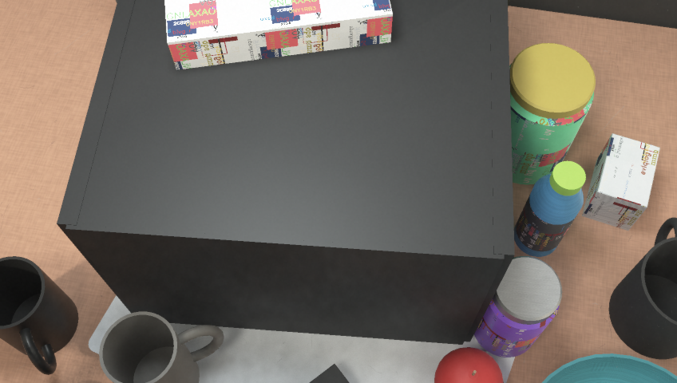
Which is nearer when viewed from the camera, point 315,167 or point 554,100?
point 315,167

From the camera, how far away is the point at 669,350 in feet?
2.390

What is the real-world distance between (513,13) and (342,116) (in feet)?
1.439

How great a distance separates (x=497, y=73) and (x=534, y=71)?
0.389 ft

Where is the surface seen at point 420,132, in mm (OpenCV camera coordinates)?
(66, -48, 610)

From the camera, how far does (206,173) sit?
59.5 cm

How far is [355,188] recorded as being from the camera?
587 millimetres

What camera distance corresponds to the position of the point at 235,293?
26.72 inches

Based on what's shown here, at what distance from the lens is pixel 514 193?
84.4 cm

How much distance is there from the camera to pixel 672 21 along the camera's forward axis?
94.1 cm

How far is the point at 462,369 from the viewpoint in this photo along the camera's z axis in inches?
27.41

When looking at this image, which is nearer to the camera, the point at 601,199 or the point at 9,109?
the point at 601,199

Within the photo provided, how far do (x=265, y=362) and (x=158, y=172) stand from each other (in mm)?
259

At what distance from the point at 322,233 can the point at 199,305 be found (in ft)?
0.675

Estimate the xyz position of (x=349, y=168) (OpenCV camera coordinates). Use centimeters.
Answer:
(0.9, -1.8, 59.5)

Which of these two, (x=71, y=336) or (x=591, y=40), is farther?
(x=591, y=40)

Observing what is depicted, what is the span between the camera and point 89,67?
3.054 feet
